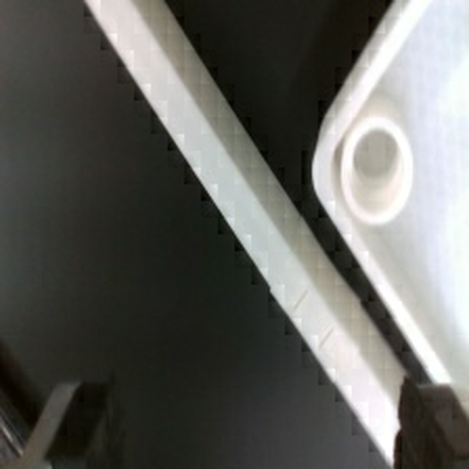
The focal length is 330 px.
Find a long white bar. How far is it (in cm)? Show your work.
Location: (145, 34)
Endpoints: (236, 233), (288, 198)
Apparent size = sqrt((288 - 236)^2 + (233 - 198)^2) = 63 px
Actual size ≈ 3.7 cm
Distance = focal length * actual size / apparent size = 330 * 3.7 / 63 = 19.4 cm
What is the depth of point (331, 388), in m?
0.239
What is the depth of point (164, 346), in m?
0.283
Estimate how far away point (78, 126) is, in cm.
25.3
